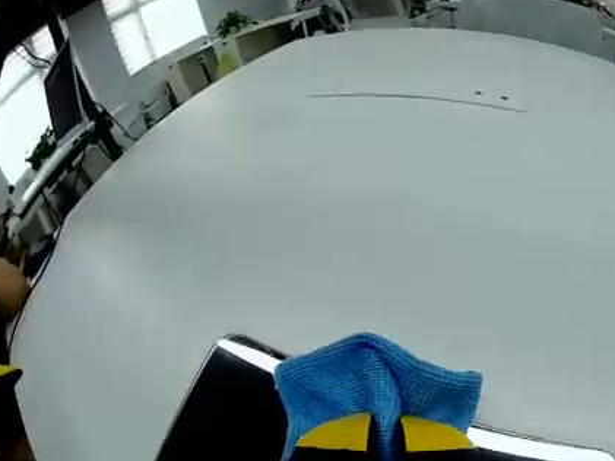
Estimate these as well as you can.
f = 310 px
the blue cloth at (374, 381) ↔ the spot at pixel (403, 372) distance ... 12 millimeters.
line length the spot at pixel (140, 232) to the spot at pixel (273, 350) ... 236 millimeters.
the spot at pixel (403, 372) distance to camera ... 98 millimeters.
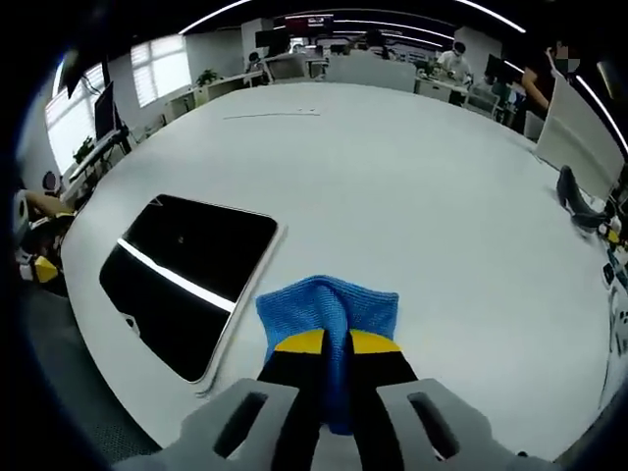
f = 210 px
the spot at pixel (382, 191) ↔ the blue cloth at (329, 312) distance ... 159 millimeters.
line length the spot at pixel (419, 180) to the spot at pixel (294, 92) ... 656 millimeters.
the blue cloth at (329, 312) distance to camera ... 108 millimeters.
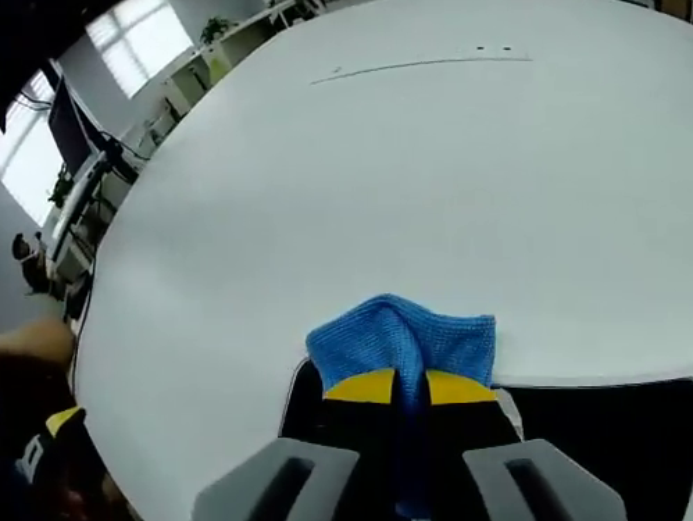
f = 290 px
the cleaning cloth at (403, 338) ↔ the tabletop at (463, 168) distance ... 132 millimeters.
line length the spot at pixel (227, 53) to the spot at pixel (164, 350) ... 3652 millimeters.
the cleaning cloth at (403, 338) distance to camera ... 110 millimeters.
